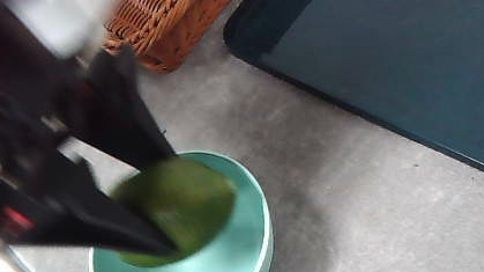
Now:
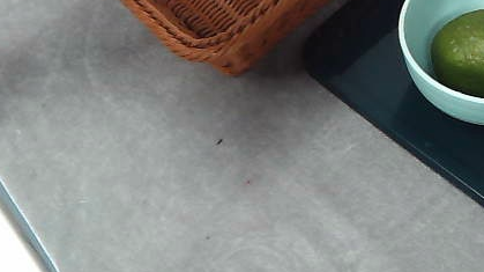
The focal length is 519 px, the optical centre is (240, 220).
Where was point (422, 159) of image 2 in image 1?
[342, 106]
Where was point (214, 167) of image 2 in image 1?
hidden
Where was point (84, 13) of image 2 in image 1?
hidden
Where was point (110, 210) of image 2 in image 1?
hidden
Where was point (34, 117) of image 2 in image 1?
hidden
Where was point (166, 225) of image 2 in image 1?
hidden
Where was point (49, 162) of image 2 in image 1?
hidden
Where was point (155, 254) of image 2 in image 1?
hidden
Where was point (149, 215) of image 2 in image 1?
hidden
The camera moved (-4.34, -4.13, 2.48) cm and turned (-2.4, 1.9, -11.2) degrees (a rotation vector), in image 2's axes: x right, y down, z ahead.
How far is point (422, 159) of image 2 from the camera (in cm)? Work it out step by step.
Match in image 1: (342, 106)
Lens distortion: small
Without the rotation = (342, 106) rotated by (2.4, -1.9, 11.2) degrees = (348, 104)
Parallax in x = 348 − 422 = -74 px
Pixels from centre = 348 − 240 = 108 px
Depth = (focal length × move right − pixels from centre × move ahead) / parallax = (519 × (-4.34) − 108 × 2.48) / (-74) = (-2252.46 − 267.84) / (-74) = -2520.3 / (-74) = 34.1 cm
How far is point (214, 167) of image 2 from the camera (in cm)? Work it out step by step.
Match in image 1: hidden, so can't triangulate
Depth by eye ≈ 38.4 cm
